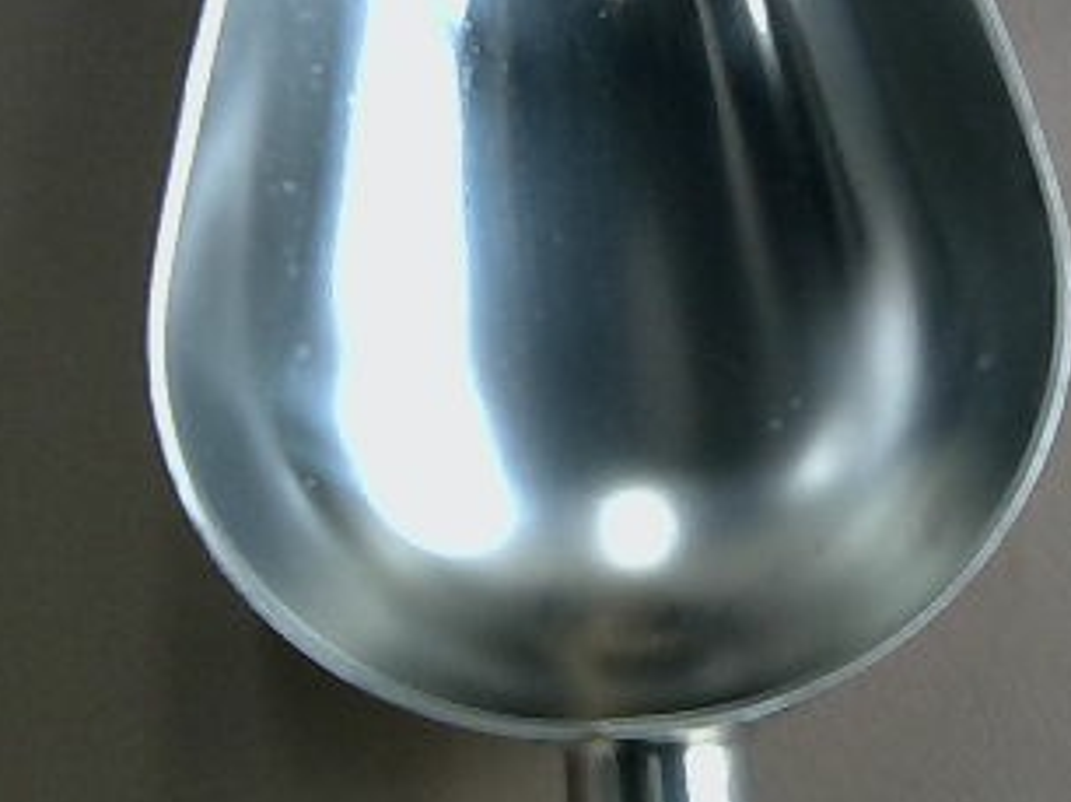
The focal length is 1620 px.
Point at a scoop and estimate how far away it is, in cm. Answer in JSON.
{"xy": [614, 278], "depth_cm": 18.1}
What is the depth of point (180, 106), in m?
0.217
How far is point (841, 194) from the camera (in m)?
0.174
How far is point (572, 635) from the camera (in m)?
0.164
